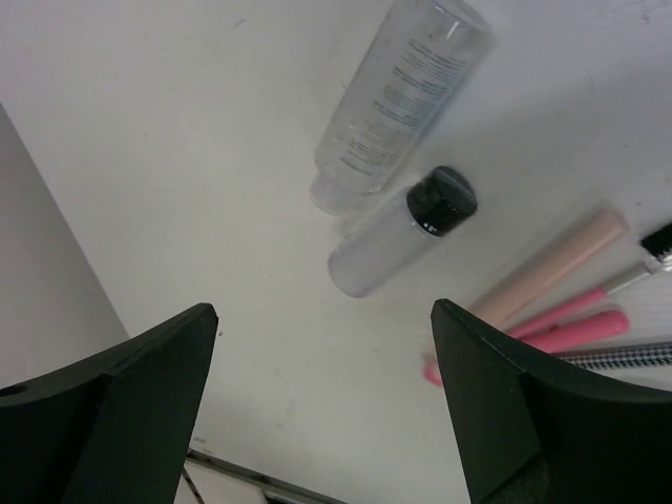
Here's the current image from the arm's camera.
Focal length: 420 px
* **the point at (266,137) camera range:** 27.4 centimetres
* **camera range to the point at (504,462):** 8.6 centimetres
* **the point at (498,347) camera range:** 9.7 centimetres
